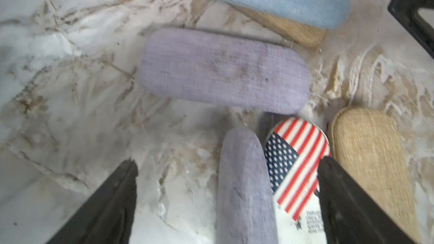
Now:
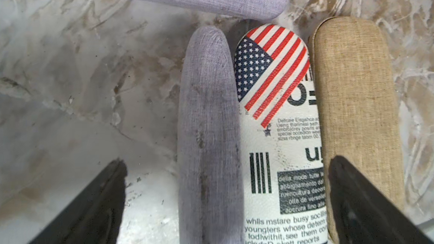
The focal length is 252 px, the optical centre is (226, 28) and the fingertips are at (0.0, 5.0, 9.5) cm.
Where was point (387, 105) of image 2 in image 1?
[403, 195]
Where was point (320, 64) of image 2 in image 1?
[340, 155]
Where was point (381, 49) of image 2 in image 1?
[393, 140]
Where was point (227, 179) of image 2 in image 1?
out of view
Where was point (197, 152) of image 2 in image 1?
out of view
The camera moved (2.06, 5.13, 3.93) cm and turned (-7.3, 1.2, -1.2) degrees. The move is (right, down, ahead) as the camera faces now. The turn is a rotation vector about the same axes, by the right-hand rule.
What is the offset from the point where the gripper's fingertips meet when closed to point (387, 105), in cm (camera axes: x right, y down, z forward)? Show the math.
In image 1: (403, 195)
Lens distortion: small, but non-square pixels can throw off triangulation
Depth by eye ≈ 18.6 cm
Right of the camera ≈ 11.9 cm
Down from the camera ≈ 5.3 cm
Offset = (right, down, depth) - fingertips = (11.9, 5.3, 18.6) - (0.0, 5.0, 9.5) = (11.9, 0.3, 9.1) cm
Is that point where the fingertips would close? no
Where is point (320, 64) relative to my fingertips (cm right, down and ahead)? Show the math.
In image 1: (340, 155)
Lens distortion: small, but non-square pixels can throw off triangulation
Depth by eye ≈ 19.5 cm
Right of the camera ≈ 7.4 cm
Down from the camera ≈ 2.6 cm
Offset = (right, down, depth) - fingertips = (7.4, 2.6, 19.5) - (0.0, 5.0, 9.5) = (7.4, -2.4, 10.0) cm
Is that point where the fingertips would close? no
